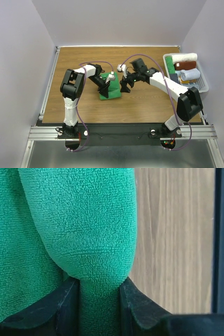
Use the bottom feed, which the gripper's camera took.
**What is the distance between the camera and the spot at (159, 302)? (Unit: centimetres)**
~21.8 centimetres

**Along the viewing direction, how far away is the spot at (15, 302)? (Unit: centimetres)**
~12.7 centimetres

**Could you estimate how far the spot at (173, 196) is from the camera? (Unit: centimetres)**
~22.2 centimetres

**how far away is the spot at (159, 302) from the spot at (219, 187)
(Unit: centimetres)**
~17.1 centimetres

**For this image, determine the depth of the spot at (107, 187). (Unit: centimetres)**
~11.2 centimetres

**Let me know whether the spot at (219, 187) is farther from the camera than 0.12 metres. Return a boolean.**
True

